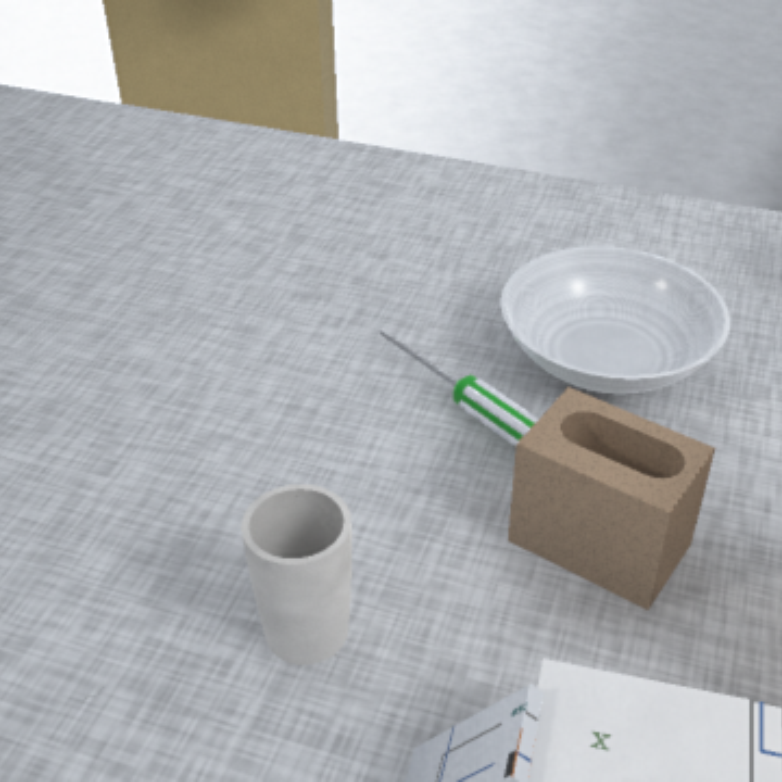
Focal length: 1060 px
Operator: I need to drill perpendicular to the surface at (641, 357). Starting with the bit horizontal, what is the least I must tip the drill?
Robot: 90°.
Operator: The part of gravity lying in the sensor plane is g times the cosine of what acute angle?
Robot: 40°.
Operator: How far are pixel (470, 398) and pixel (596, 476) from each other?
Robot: 5.7 inches.
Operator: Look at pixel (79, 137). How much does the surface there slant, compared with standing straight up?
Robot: 90°.
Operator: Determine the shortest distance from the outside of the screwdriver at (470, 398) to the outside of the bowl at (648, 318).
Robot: 1.2 inches.
